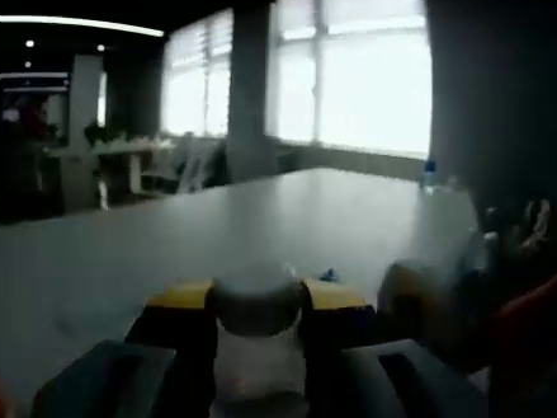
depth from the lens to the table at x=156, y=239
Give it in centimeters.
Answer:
Approximately 69.9 cm.
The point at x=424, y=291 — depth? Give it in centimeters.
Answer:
13.8 cm, roughly.
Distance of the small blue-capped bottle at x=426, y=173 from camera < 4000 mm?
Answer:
Yes.
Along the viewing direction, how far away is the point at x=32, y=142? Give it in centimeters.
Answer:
That's 179.2 cm.
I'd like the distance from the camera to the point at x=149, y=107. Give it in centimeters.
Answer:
419.3 cm from the camera.
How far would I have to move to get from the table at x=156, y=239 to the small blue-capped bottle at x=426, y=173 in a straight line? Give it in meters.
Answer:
They're about 1.545 m apart.
